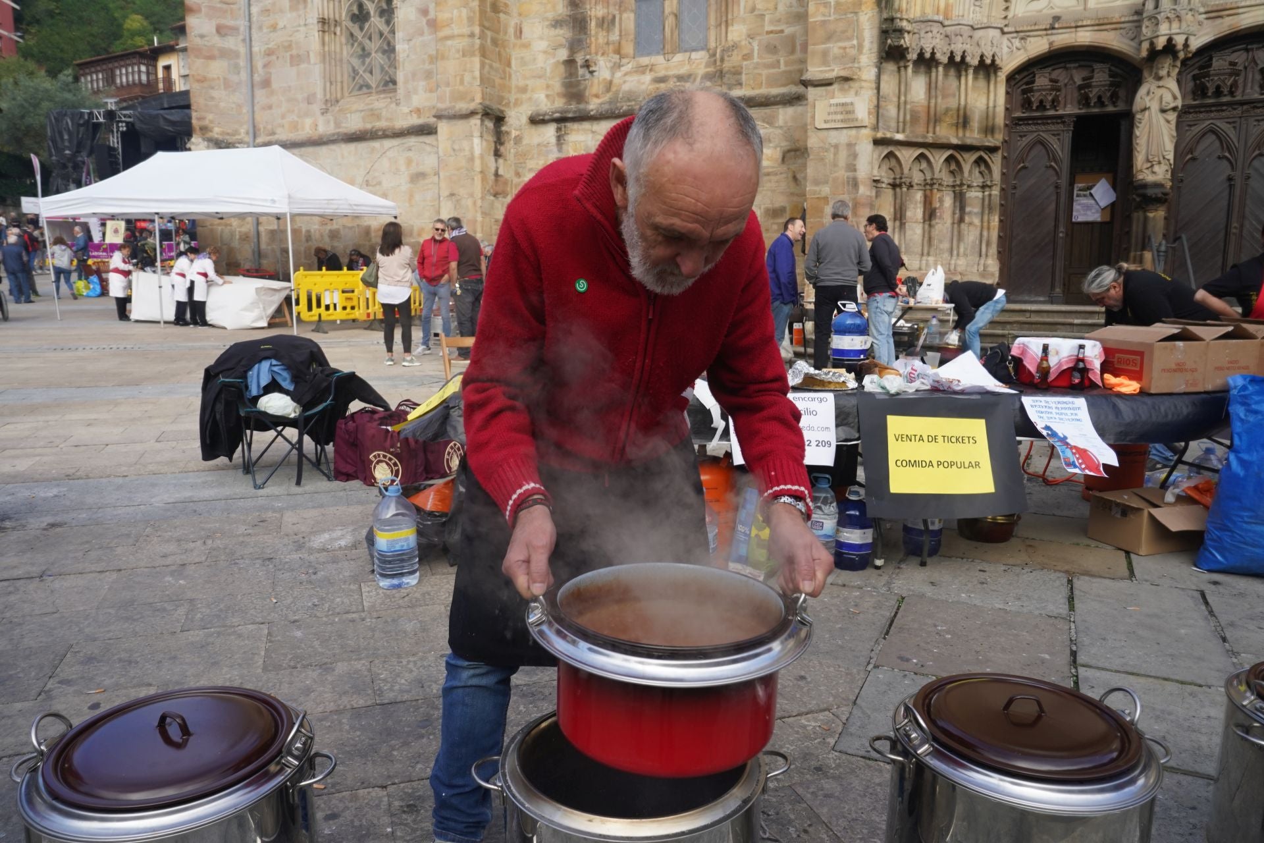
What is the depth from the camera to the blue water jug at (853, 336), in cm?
507.4
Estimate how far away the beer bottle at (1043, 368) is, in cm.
465.2
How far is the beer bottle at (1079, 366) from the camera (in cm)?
457.4
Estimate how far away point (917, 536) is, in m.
4.594
